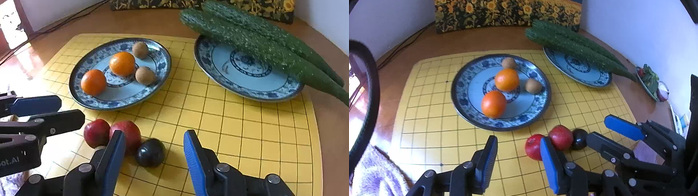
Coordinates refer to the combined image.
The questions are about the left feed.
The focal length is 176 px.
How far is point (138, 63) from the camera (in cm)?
25.5
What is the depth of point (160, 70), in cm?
23.4
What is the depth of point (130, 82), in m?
0.23
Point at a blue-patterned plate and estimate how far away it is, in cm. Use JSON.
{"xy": [161, 72], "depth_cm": 23.1}
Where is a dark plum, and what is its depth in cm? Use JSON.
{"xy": [150, 152], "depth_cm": 14.0}
